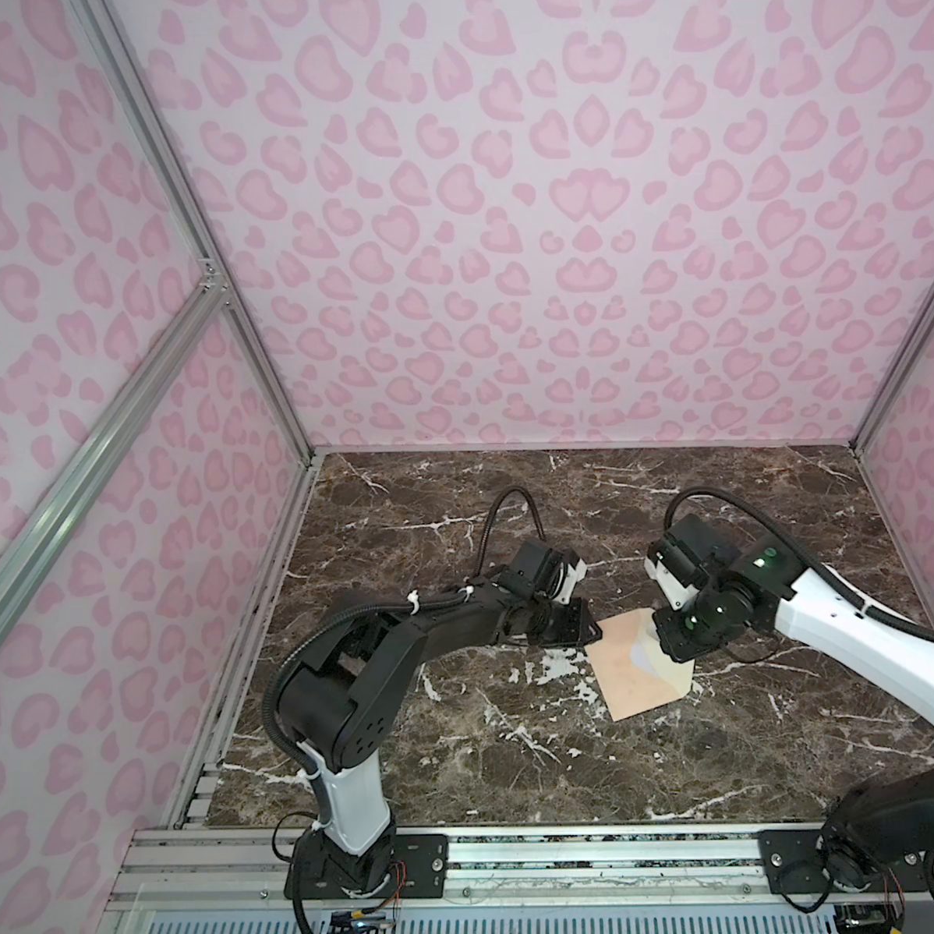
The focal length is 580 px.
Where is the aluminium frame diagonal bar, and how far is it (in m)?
(188, 325), 0.854 m
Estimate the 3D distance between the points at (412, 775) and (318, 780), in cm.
32.1
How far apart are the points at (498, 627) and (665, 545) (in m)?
0.21
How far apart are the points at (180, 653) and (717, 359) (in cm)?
103.6
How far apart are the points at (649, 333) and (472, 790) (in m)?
0.81
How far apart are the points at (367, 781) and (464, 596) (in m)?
0.21
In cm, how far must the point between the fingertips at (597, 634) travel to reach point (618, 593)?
11.4
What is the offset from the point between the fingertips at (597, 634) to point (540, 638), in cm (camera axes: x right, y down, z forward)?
-8.7, -1.9, -10.4
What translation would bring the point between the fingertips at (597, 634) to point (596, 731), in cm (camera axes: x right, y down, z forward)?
-0.5, 13.1, -5.5
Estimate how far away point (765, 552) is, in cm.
56.2
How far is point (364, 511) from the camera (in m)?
1.13
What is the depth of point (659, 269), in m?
0.98
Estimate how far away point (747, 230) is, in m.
0.94
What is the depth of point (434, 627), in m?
0.56
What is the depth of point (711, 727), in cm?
86.5
